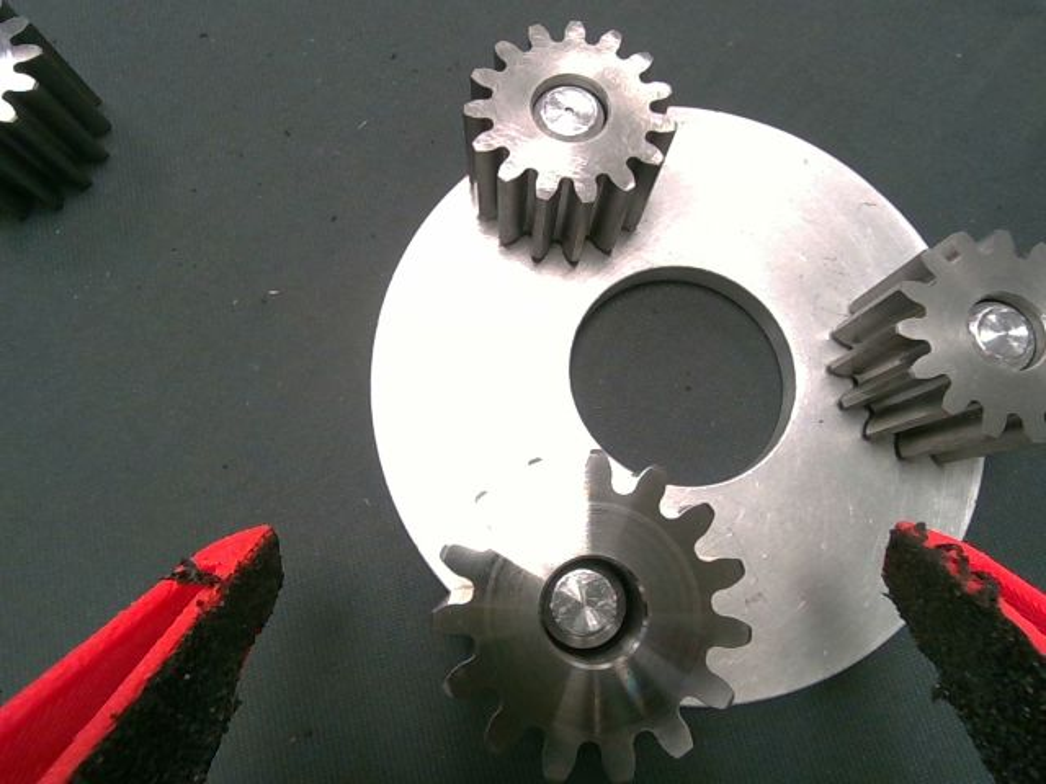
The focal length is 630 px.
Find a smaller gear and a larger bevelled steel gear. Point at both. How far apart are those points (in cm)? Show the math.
Smaller gear: pixel (53, 123), depth: about 14.0 cm
Larger bevelled steel gear: pixel (594, 624), depth: about 10.0 cm
Gap across the image: about 15.3 cm
Depth gap = 14.0 - 10.0 = 4.0 cm
Distance = sqrt(gap across the image^2 + depth gap^2) = sqrt(15.3^2 + 4.0^2) = 15.8 cm
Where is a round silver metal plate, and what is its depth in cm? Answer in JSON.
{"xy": [760, 219], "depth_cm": 14.7}
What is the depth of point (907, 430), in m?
0.13
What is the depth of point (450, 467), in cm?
13.4
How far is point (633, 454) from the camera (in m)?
0.14
